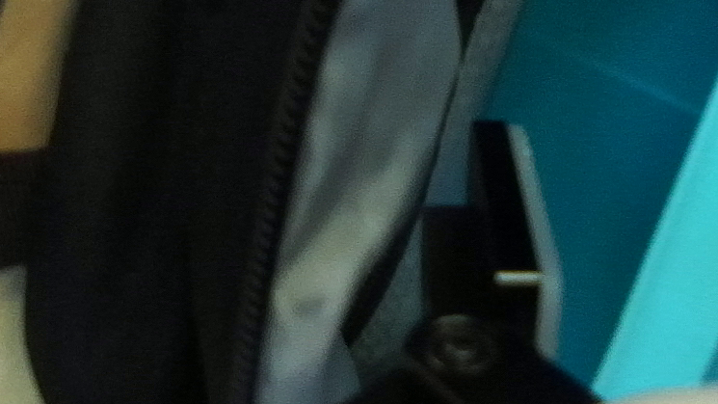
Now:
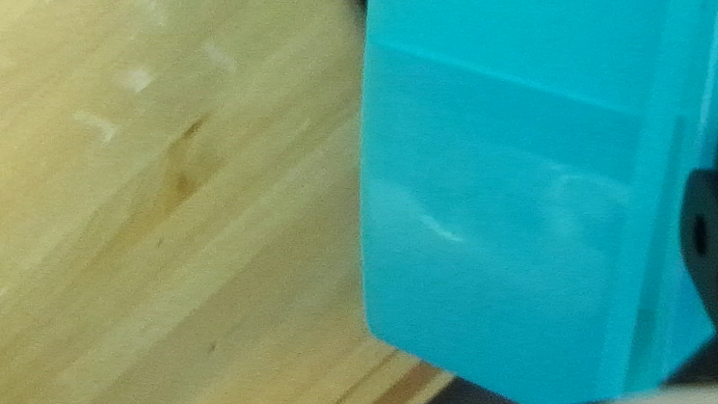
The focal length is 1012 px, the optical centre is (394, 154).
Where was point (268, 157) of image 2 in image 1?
out of view
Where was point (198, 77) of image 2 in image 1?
out of view
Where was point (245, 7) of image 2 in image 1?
out of view
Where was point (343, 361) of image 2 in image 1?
out of view
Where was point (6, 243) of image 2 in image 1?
out of view
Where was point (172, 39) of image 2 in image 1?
out of view
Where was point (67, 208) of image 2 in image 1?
out of view
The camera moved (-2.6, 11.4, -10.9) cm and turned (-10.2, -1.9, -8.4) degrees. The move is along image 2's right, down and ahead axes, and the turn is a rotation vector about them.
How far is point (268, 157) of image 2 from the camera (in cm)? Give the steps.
Match in image 1: out of view, so can't triangulate
Depth by eye ≈ 42.5 cm
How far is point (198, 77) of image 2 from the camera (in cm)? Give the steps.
Match in image 1: out of view, so can't triangulate
Depth by eye ≈ 38.0 cm
